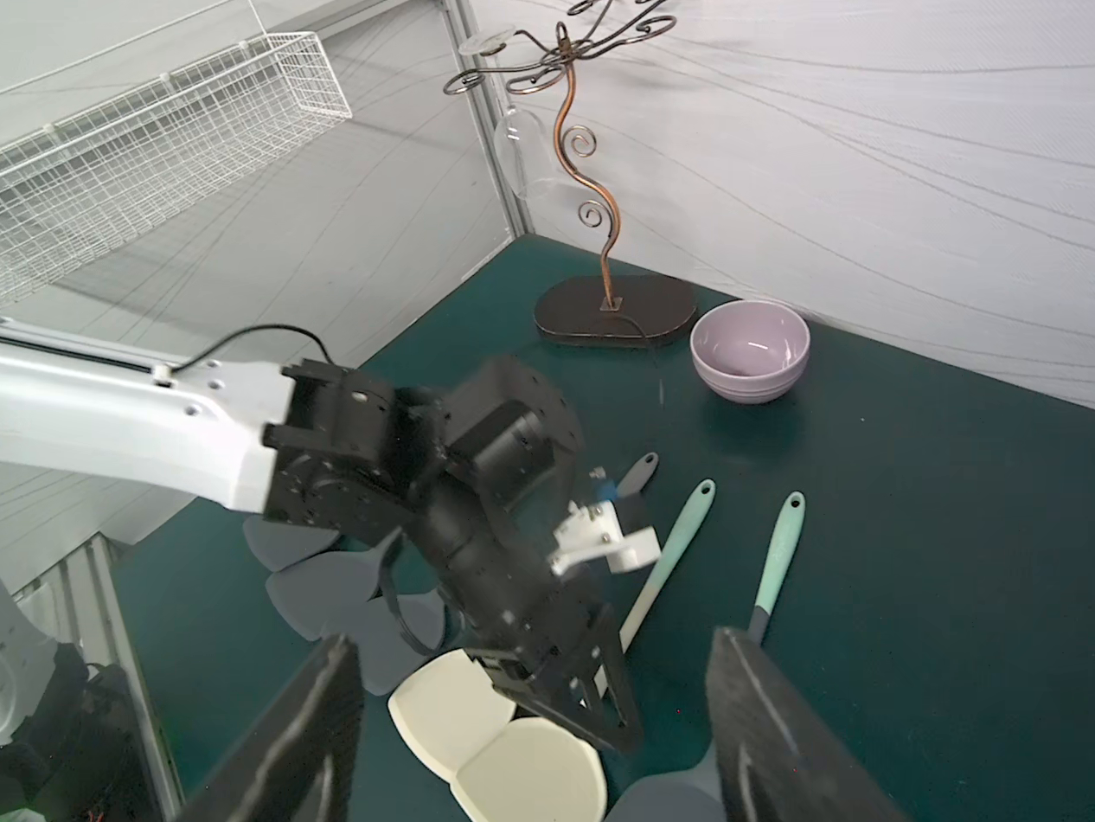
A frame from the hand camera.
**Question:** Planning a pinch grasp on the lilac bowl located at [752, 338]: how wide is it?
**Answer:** I'd estimate 11.7 centimeters.

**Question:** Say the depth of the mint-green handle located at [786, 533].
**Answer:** Close to 50.3 centimeters.

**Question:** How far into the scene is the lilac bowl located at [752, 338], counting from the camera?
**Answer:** The lilac bowl located at [752, 338] sits about 63.7 centimeters away.

